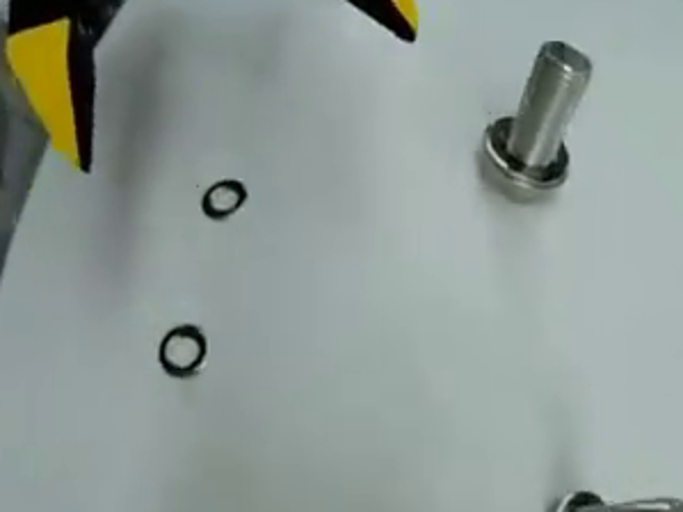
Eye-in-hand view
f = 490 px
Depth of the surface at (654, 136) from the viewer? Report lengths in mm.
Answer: roughly 216 millimeters
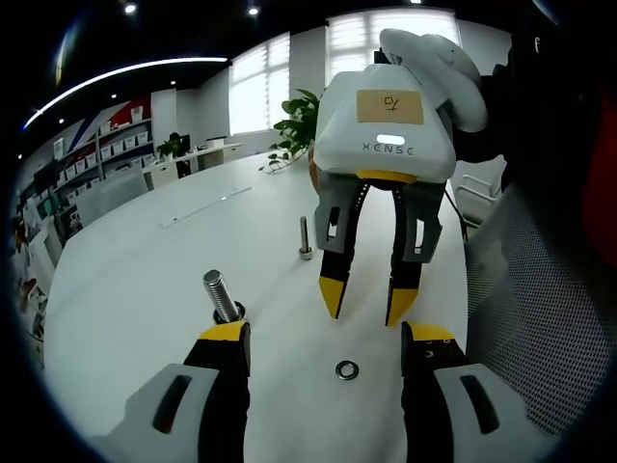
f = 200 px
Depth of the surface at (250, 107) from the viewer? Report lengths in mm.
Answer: roughly 3140 millimeters
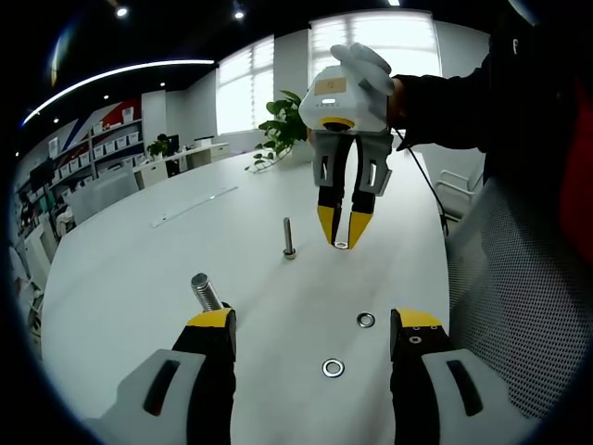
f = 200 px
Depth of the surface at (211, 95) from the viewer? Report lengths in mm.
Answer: roughly 3306 millimeters
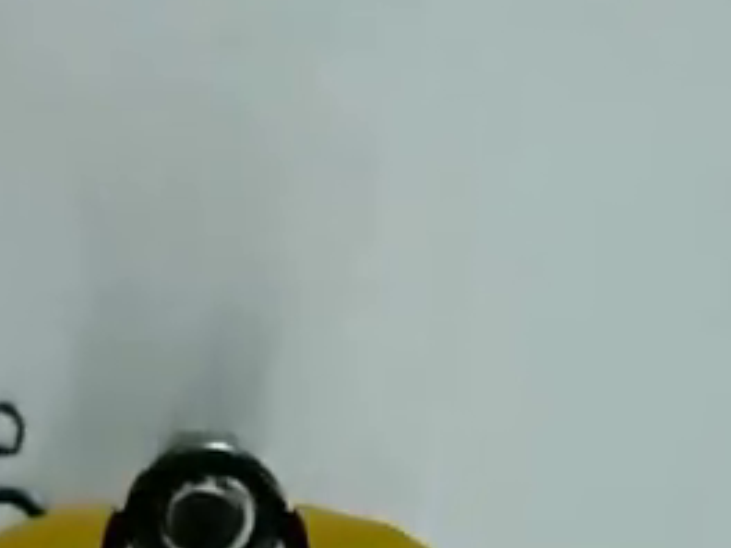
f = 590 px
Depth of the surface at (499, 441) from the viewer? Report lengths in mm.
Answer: roughly 205 millimeters
